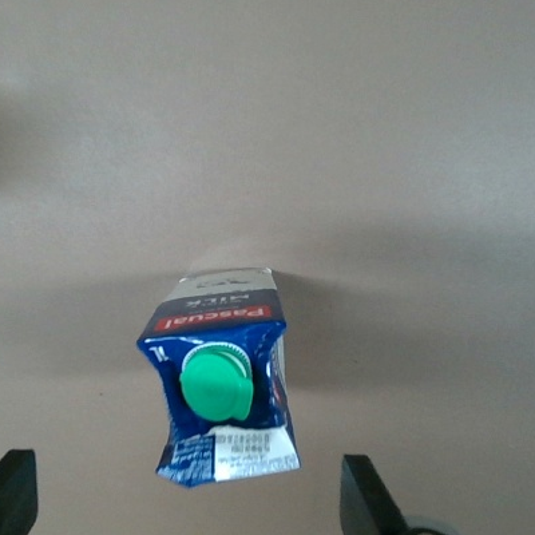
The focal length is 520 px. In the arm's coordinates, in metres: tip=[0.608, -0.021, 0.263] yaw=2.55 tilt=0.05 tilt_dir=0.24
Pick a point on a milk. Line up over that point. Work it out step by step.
Milk: at (221, 377)
Spot straight below the gripper: (204, 407)
Gap right in the image ~ 0.008 m
Gap up in the image ~ 0.014 m
Image right, in the arm's axes = (cos(yaw), sin(yaw)) = (cos(2.55), sin(2.55)) = (-0.830, 0.558)
Image up, in the arm's axes = (-sin(yaw), cos(yaw)) = (-0.558, -0.830)
Move = gap right * image right + gap up * image up = 0.008 * (-0.830, 0.558) + 0.014 * (-0.558, -0.830) = (-0.014, -0.007) m
Goal = tip + move = (0.608, -0.021) + (-0.014, -0.007) = (0.594, -0.028) m
Length of the move = sqrt((-0.014)**2 + (-0.007)**2) = 0.016 m
Lined up already (within 0.02 m)? 0.016 < 0.02, so yes
